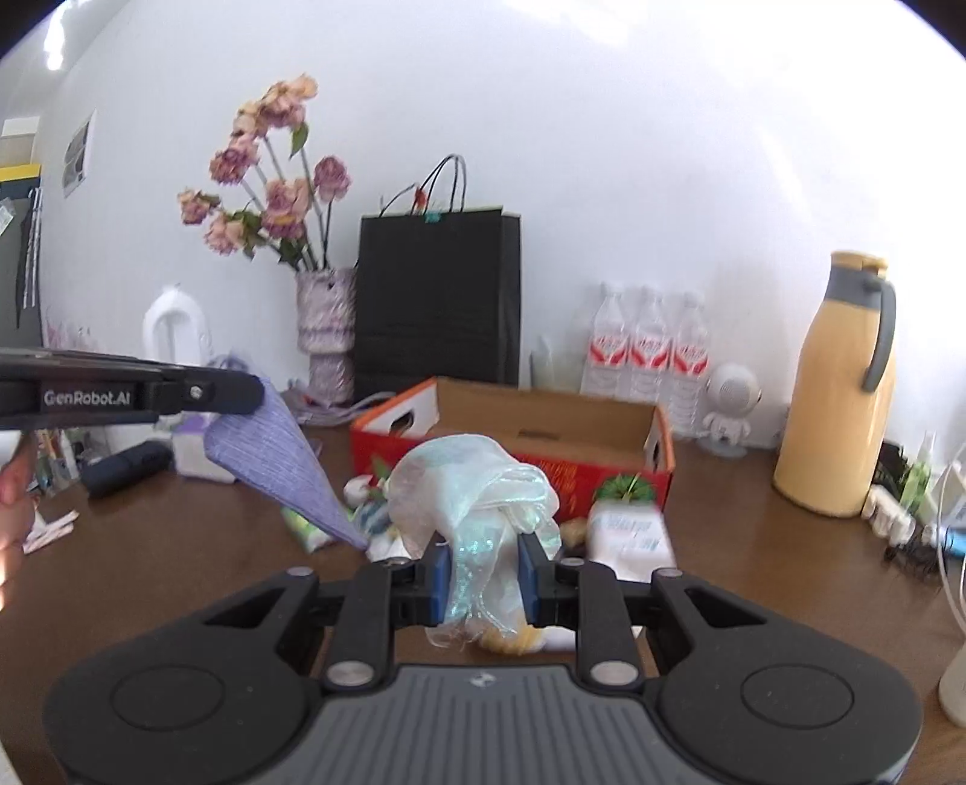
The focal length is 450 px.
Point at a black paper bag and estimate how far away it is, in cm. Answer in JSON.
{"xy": [438, 302], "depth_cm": 64.7}
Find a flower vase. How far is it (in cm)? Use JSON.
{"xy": [323, 332], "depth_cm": 72.8}
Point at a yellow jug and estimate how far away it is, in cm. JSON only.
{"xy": [835, 393], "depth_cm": 40.0}
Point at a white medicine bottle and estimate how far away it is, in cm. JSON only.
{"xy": [631, 534], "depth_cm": 33.7}
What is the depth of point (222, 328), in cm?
97.1
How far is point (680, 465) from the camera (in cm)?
56.4
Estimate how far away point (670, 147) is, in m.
0.546
